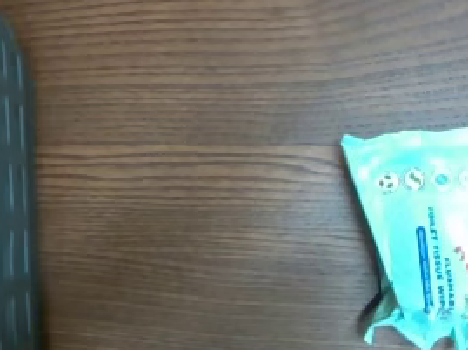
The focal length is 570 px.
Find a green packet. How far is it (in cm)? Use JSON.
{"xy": [416, 169], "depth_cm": 31.5}
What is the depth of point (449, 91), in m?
0.34
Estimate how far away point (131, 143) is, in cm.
37.0
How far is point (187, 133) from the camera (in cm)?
36.5
